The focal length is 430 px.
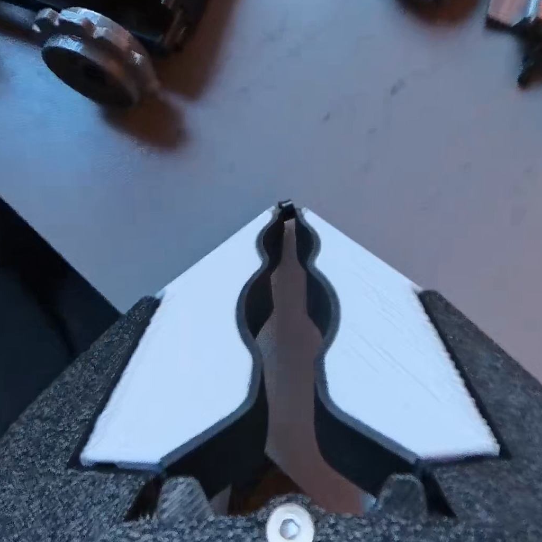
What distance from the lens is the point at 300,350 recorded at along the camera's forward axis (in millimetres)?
156

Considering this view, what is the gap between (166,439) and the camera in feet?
0.223

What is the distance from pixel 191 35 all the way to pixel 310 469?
0.166 m

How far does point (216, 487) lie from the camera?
73mm

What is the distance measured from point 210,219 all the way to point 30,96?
83 mm

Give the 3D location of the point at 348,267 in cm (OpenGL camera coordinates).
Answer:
(2.0, 0.1, -10.5)

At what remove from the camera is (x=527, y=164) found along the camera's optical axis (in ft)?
0.520

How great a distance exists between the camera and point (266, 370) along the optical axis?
6.15 inches

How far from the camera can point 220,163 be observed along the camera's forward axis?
0.529 ft

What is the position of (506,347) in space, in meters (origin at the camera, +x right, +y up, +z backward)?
(0.088, -0.028, -0.154)

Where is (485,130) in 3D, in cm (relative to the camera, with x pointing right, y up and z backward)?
(8.4, 5.5, -16.0)

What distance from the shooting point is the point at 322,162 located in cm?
16.1

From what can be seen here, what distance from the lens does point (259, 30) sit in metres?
0.164

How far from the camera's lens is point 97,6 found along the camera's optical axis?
5.69 inches
